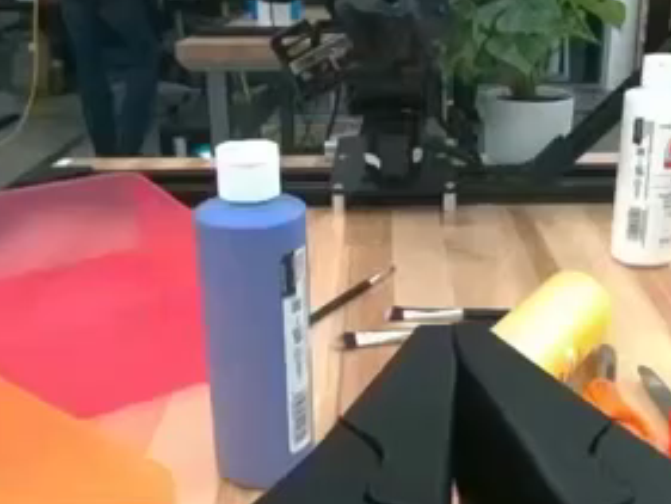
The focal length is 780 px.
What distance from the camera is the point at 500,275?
23.47 inches

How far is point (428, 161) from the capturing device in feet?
2.519

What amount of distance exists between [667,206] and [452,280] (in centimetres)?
17.5

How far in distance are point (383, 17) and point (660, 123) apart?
219 millimetres

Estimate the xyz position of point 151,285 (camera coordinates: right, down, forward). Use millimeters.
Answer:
(-141, 25, 608)

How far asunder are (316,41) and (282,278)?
28.9 centimetres

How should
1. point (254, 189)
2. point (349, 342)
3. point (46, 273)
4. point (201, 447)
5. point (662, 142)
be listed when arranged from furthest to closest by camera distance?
point (46, 273), point (662, 142), point (349, 342), point (201, 447), point (254, 189)

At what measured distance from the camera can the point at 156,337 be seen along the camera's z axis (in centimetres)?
44.7

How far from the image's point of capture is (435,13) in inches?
21.42

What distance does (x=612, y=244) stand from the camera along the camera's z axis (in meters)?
0.618

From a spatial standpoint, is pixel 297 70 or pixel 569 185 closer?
pixel 297 70

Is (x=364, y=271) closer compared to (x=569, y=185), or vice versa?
(x=364, y=271)

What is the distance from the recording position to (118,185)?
2.143ft

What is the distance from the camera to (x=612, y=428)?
0.237 feet

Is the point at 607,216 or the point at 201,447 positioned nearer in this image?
the point at 201,447

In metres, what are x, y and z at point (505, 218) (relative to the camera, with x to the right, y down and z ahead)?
(0.159, -0.031, 0.714)

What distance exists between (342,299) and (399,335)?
0.067 meters

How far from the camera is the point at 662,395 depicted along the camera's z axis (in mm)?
429

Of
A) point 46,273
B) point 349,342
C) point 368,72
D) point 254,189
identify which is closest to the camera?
point 254,189

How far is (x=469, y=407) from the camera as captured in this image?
8.6 cm

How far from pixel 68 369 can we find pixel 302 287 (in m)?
0.154

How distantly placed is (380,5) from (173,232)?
0.743ft

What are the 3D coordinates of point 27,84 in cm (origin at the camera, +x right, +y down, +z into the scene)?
(-183.1, -100.0, 469.9)
